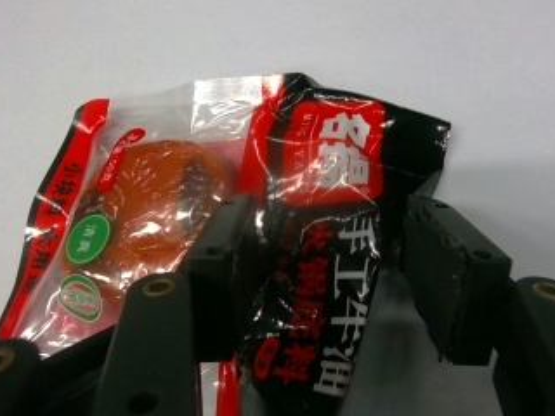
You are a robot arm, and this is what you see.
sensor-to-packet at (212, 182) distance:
13 cm
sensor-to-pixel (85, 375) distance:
7 cm
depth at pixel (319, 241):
11 cm
